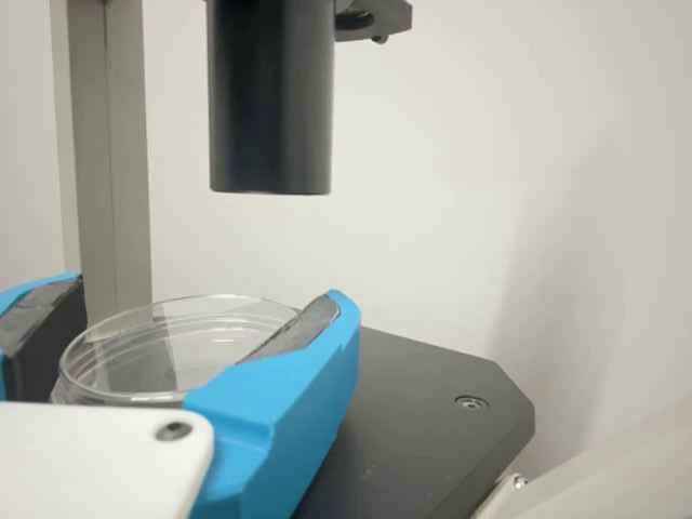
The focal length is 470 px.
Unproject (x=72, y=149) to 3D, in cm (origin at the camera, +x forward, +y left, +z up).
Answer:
(24.0, 13.8, 5.5)

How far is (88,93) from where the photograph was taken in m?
0.238

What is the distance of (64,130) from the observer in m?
0.241

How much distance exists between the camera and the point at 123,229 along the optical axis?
266 millimetres

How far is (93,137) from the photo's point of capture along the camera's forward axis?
0.245 m

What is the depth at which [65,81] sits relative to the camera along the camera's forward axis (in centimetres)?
23.1

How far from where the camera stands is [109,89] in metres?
0.245

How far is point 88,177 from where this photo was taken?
247mm

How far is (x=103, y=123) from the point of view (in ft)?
0.808

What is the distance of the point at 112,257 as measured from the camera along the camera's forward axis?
26.5cm
